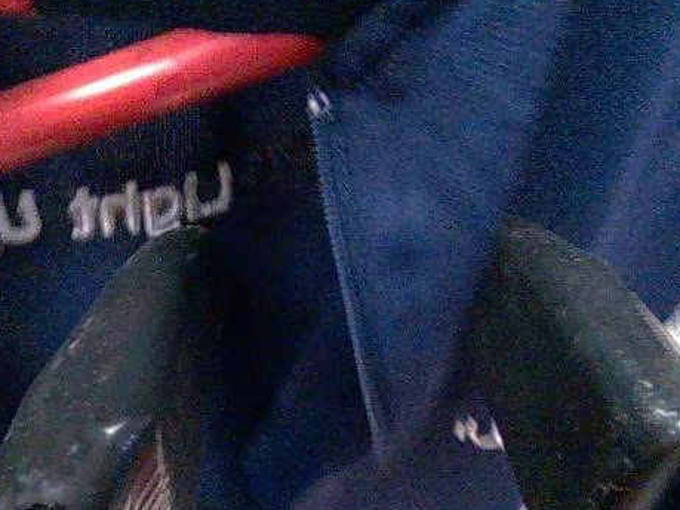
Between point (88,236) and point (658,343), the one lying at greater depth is point (88,236).
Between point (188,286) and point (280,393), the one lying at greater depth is point (280,393).
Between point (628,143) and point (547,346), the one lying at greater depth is point (628,143).
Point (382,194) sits 8 cm from the camera.
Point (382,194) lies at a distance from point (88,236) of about 5 cm.
